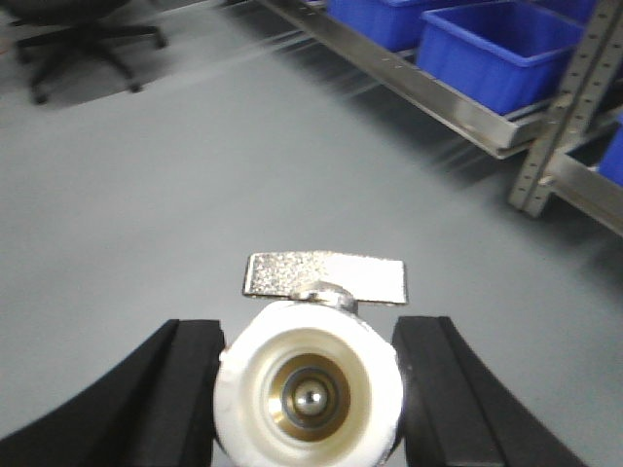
Question: How far is the spot at pixel x=438, y=89 beyond the white valve at x=311, y=375 as seen from the camera (feet)?
Answer: 4.2

Question: What depth does the camera see the spot at pixel x=269, y=207 at (feet)?
Answer: 5.2

Question: i need the depth for the spot at pixel x=179, y=443
Use feet.
Answer: 0.3

Question: Could you estimate how far the spot at pixel x=212, y=26 is from the camera (feet)?
Answer: 8.1

Question: How far away does the spot at pixel x=82, y=366 sit from the point where this was shot (feet)?
Answer: 3.9

Question: Which of the spot at pixel x=332, y=63 and the spot at pixel x=227, y=280 is the camera farther from?
Answer: spot at pixel x=332, y=63

Question: Quick check: how far is the spot at pixel x=82, y=366 from the white valve at x=311, y=375 (feet)?
Answer: 4.1

